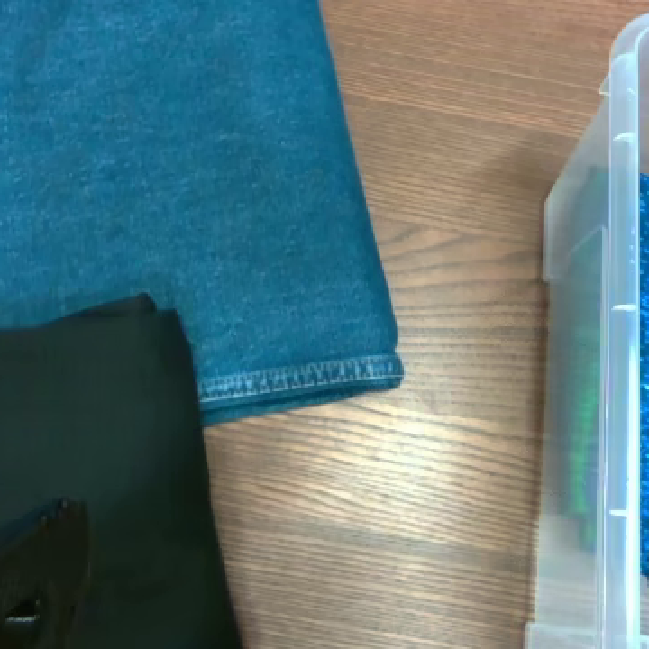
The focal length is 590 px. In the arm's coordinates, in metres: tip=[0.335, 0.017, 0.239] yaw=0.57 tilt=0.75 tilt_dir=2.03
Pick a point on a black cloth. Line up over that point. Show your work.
Black cloth: at (24, 417)
Going straight down, the gripper lands at: (320, 509)
Gap right in the picture ≈ -0.134 m
Gap up in the picture ≈ 0.037 m
Picture right, in the arm's axes = (cos(yaw), sin(yaw)) = (cos(0.57), sin(0.57)) = (0.842, 0.540)
Picture up, in the arm's axes = (-sin(yaw), cos(yaw)) = (-0.540, 0.842)
Move = gap right * picture right + gap up * picture up = -0.134 * (0.842, 0.540) + 0.037 * (-0.540, 0.842) = (-0.133, -0.041) m
Target = tip + move = (0.335, 0.017) + (-0.133, -0.041) = (0.202, -0.024) m
Distance to move = sqrt((-0.133)^2 + (-0.041)^2) = 0.139 m
Already lined up (within 0.02 m)? 0.139 >= 0.02, so no
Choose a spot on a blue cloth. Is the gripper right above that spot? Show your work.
Blue cloth: at (146, 155)
Going straight down, the gripper lands at: (320, 509)
Gap right in the picture ≈ -0.104 m
Gap up in the picture ≈ 0.186 m
Picture right, in the arm's axes = (cos(yaw), sin(yaw)) = (cos(0.57), sin(0.57)) = (0.842, 0.540)
Picture up, in the arm's axes = (-sin(yaw), cos(yaw)) = (-0.540, 0.842)
Move = gap right * picture right + gap up * picture up = -0.104 * (0.842, 0.540) + 0.186 * (-0.540, 0.842) = (-0.188, 0.100) m
Target = tip + move = (0.335, 0.017) + (-0.188, 0.100) = (0.147, 0.117) m
Distance to move = sqrt((-0.188)^2 + 0.100^2) = 0.213 m
Lined up (within 0.02 m)? 0.213 >= 0.02, so no
